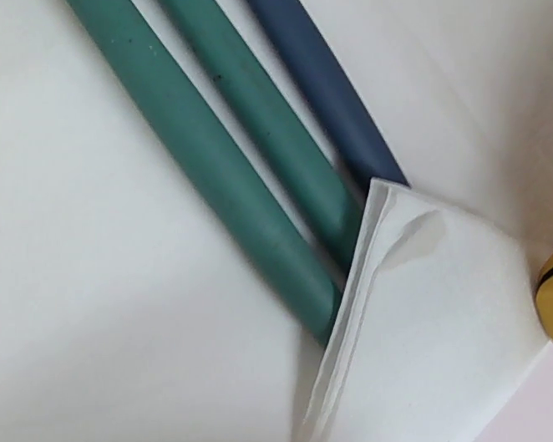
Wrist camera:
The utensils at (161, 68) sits 80 millimetres from the camera.
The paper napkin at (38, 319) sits 75 millimetres from the camera.
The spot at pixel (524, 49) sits 119 millimetres from the camera.
